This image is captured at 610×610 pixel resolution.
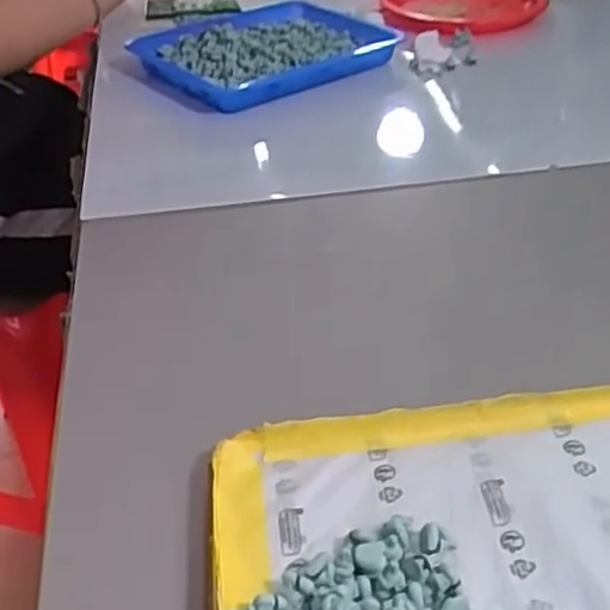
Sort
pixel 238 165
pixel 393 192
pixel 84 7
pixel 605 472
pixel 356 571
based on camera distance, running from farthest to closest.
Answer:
pixel 84 7, pixel 238 165, pixel 393 192, pixel 605 472, pixel 356 571

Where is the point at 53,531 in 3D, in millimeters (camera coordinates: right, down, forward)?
(-222, 199, 724)

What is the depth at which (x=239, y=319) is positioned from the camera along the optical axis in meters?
0.61

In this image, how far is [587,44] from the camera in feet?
3.81

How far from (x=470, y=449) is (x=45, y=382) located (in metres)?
0.82

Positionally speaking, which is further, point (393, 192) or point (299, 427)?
point (393, 192)

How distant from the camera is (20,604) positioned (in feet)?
4.03

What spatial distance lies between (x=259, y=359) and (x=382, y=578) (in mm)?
354

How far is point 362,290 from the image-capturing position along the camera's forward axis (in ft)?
2.00

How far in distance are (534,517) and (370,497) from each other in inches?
2.60

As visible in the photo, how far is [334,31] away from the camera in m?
0.79

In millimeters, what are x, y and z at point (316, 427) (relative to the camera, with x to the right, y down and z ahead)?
(5, 54, 355)

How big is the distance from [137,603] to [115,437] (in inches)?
6.81

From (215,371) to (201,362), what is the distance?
15 millimetres

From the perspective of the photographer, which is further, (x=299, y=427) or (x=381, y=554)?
(x=299, y=427)

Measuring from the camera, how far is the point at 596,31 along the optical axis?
3.732 ft

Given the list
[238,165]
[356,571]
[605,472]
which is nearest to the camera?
[356,571]

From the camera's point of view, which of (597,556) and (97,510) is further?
(97,510)

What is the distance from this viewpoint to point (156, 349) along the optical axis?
0.63 metres

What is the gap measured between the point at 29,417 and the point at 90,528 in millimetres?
380

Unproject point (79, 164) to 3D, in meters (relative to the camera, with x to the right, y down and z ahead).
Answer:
(-0.173, -0.108, 0.624)

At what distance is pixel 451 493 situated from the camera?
334 millimetres

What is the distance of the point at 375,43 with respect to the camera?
75.5 centimetres
